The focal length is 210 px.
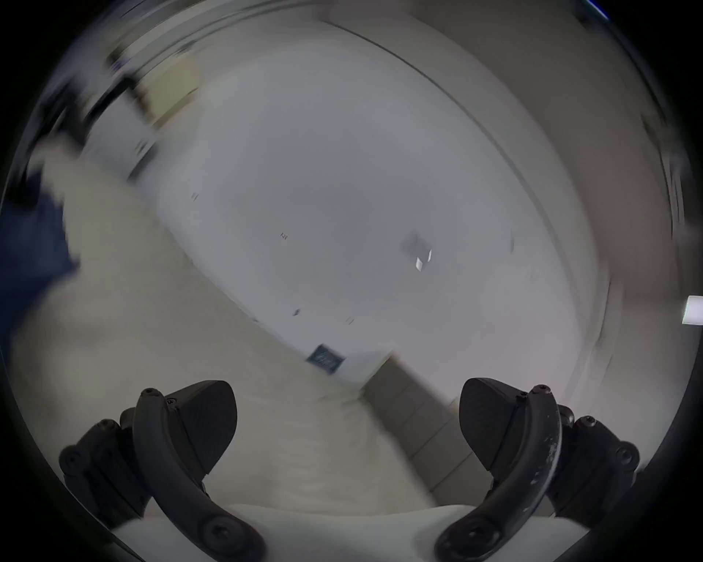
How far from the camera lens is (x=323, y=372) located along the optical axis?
0.91 m

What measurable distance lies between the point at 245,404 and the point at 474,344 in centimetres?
161.0

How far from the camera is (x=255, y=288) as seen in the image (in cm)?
109.0

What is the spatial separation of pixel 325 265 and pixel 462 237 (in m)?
1.01

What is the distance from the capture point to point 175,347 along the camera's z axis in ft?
1.27

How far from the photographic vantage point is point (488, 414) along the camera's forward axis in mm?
61

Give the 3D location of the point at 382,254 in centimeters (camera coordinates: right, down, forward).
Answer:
(18.8, -16.7, 124.3)

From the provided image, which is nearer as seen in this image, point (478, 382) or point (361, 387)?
point (478, 382)

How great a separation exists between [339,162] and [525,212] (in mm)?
1895

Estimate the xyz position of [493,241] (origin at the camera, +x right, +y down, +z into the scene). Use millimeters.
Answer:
(1171, -330, 1439)

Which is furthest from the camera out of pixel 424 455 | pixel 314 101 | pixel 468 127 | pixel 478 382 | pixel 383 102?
pixel 468 127

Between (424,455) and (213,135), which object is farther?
(213,135)

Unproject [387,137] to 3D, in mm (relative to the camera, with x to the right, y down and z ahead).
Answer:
(251, -1011, 1221)

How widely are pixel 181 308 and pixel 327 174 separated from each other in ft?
3.44

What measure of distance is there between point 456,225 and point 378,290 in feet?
2.50

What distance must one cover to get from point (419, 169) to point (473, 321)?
1.19m

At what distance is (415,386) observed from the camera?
2.587 feet

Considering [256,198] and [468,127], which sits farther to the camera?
[468,127]

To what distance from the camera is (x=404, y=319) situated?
1.28 m

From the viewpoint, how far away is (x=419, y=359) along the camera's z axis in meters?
1.32

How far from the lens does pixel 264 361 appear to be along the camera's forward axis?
2.173 feet

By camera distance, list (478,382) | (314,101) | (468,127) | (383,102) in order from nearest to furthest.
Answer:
(478,382)
(314,101)
(383,102)
(468,127)

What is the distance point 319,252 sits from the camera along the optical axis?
1163mm
